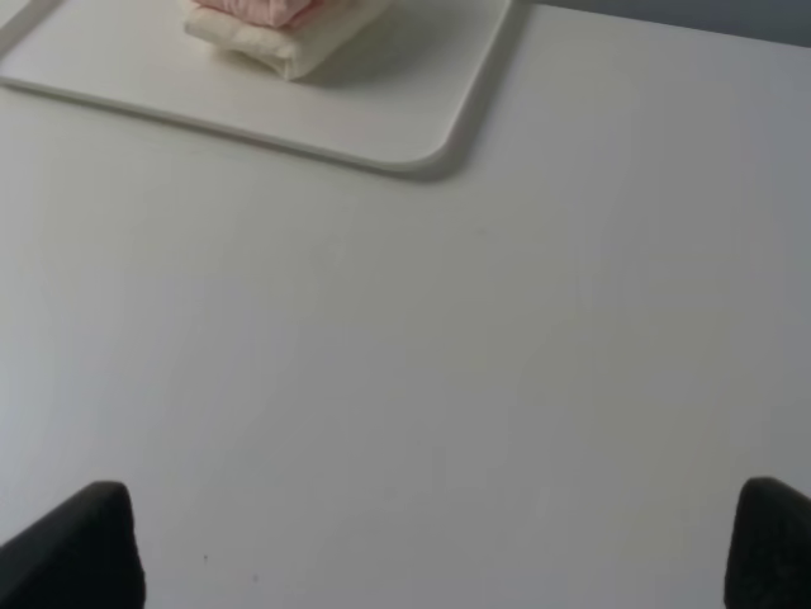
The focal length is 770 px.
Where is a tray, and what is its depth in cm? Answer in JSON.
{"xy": [380, 116], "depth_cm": 54.8}
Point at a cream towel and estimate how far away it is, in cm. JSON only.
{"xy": [297, 37], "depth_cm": 54.5}
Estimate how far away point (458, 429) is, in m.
0.41
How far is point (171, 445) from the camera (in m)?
0.40
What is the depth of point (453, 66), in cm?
57.9
